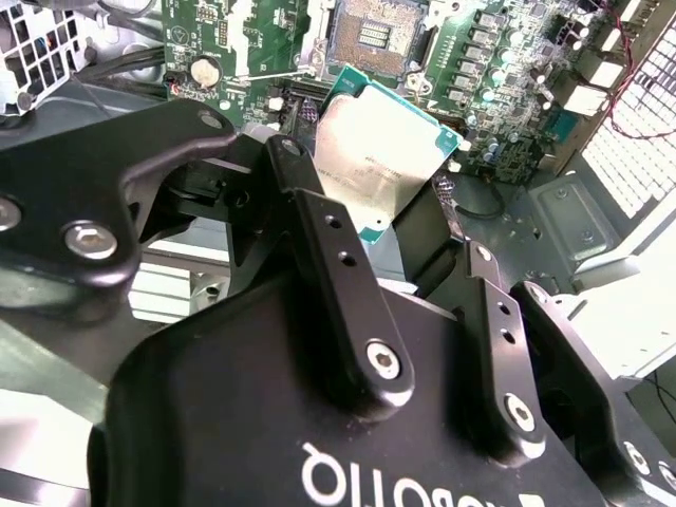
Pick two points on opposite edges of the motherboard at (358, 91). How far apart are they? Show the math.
True span ≈ 30.6 cm
Endpoints: (169, 91), (606, 91)
Apparent span = 606 - 169 = 437 px
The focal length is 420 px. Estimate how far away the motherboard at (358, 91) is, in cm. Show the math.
Distance from the camera = focal length × true span / apparent span = 420 × 30.6 / 437 = 29.4 cm
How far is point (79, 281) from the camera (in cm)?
5.8
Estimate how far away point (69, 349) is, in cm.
6.1
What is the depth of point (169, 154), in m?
0.09
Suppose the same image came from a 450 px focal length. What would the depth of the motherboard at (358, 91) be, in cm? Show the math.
Distance from the camera = focal length × true span / apparent span = 450 × 30.6 / 437 = 31.5 cm
